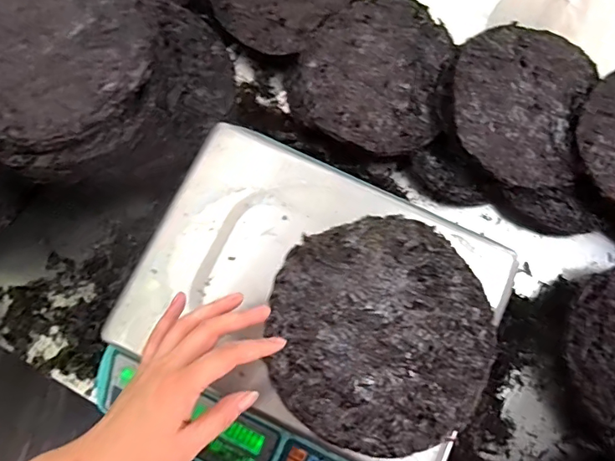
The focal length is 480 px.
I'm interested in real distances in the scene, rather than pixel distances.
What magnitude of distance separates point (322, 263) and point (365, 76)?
280 millimetres

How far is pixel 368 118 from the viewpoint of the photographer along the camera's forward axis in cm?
58.4

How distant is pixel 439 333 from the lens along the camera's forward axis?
1.373 ft

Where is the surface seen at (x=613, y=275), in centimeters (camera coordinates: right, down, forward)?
(34.4, 5.1, 50.4)

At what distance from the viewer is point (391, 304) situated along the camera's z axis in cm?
42.9

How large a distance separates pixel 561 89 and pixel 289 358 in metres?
0.46

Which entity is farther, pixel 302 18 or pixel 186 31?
pixel 302 18

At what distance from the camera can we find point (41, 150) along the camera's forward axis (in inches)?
18.36

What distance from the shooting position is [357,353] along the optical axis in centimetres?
42.3

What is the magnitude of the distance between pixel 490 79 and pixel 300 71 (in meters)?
0.24

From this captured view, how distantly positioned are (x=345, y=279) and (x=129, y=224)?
34.3 centimetres

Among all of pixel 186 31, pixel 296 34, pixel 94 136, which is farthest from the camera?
pixel 296 34

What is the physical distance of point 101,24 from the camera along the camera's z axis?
465 mm

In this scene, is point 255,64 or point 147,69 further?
point 255,64

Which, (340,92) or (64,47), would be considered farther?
(340,92)

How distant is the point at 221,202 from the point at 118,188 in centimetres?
23.5

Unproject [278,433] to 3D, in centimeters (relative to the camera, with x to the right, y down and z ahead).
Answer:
(-2.5, 18.8, 45.3)

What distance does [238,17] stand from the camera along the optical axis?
2.166 feet

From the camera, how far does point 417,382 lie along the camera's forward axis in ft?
1.35

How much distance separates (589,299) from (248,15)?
55.9cm

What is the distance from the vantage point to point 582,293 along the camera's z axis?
1.644 feet

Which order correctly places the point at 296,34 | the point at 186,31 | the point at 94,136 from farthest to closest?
1. the point at 296,34
2. the point at 186,31
3. the point at 94,136

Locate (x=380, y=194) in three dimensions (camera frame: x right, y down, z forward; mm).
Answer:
(73, -36, 466)
